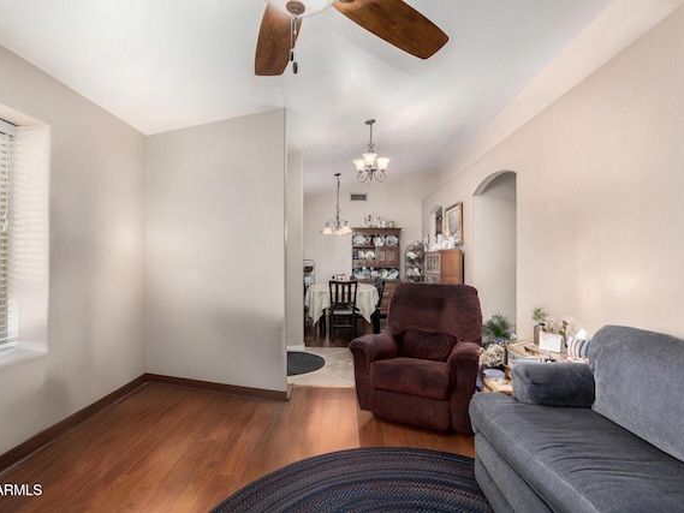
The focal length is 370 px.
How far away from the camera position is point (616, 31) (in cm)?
220

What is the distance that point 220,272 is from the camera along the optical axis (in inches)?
133

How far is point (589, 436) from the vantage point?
1483 mm

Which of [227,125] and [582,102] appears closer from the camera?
[582,102]

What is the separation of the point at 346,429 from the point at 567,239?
2.12 m

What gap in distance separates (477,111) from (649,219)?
2.28 meters

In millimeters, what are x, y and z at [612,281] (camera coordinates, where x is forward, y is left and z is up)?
(2227, -1648, -154)

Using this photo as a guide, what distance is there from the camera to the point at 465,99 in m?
3.47

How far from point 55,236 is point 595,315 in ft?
12.0

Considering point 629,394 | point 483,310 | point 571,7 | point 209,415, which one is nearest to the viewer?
point 629,394

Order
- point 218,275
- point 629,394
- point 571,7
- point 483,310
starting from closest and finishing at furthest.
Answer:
1. point 629,394
2. point 571,7
3. point 218,275
4. point 483,310

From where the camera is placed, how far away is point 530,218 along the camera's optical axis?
126 inches

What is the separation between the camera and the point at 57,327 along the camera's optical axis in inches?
99.1

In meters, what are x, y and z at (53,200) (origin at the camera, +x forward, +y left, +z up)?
(2.48, 1.96, 0.38)

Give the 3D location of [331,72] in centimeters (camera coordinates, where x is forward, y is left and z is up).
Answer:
(271, 8, 137)

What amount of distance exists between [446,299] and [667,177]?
66.1 inches

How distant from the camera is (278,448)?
2.37 meters

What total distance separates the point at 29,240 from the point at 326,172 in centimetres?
426

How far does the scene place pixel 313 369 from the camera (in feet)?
13.4

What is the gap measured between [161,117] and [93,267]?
1.40 metres

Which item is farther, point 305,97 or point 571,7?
point 305,97

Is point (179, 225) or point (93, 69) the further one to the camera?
point (179, 225)

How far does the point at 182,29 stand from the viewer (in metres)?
2.05
